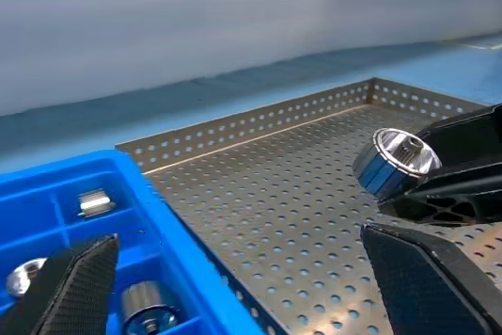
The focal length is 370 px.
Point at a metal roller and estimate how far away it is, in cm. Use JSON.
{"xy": [391, 164], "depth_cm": 16.0}
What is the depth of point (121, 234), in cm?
27.2
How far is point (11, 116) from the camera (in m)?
0.528
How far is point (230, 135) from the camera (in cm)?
43.9
